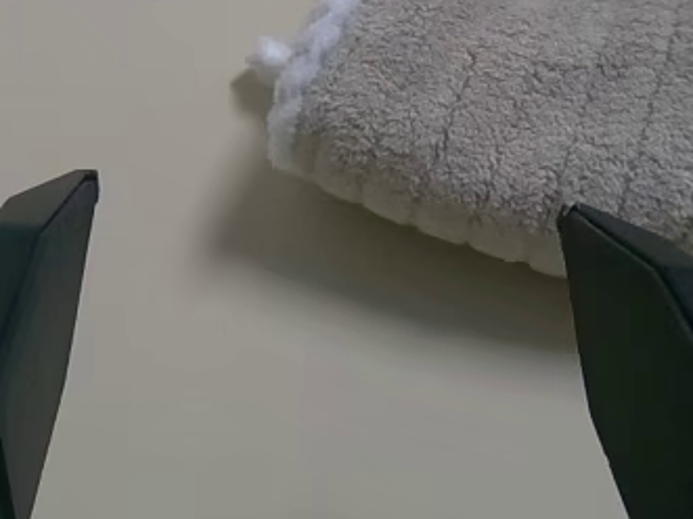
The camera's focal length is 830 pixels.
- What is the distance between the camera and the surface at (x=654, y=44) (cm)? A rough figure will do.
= 19
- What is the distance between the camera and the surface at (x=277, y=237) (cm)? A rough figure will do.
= 21
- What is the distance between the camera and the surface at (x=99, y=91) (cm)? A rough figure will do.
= 24
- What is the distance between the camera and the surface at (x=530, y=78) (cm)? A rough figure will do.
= 19
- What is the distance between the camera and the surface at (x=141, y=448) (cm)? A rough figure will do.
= 19
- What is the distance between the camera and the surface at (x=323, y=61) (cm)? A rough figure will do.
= 19
